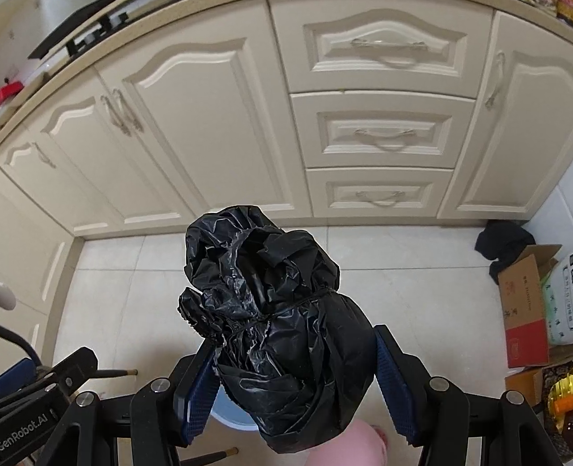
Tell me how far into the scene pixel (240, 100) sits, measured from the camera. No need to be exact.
51 cm
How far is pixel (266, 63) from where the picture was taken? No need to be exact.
43 cm
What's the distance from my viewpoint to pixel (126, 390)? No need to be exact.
73 cm
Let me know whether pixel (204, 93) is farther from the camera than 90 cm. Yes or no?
no
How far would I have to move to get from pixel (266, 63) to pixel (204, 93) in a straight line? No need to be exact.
14 cm
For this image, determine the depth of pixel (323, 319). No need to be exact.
8 cm
